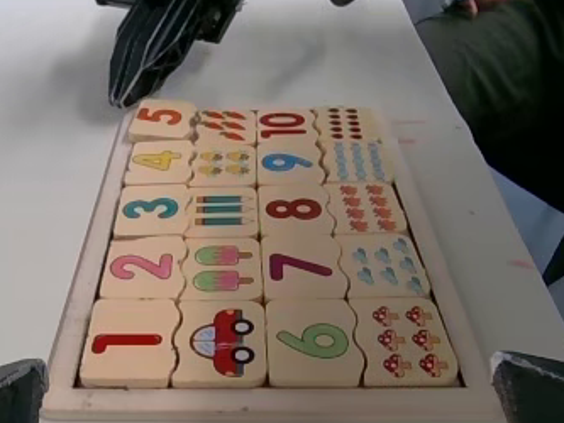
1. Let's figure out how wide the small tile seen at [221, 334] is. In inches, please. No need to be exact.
Approx. 1 inch.
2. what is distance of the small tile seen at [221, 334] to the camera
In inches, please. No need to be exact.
Approx. 8 inches.
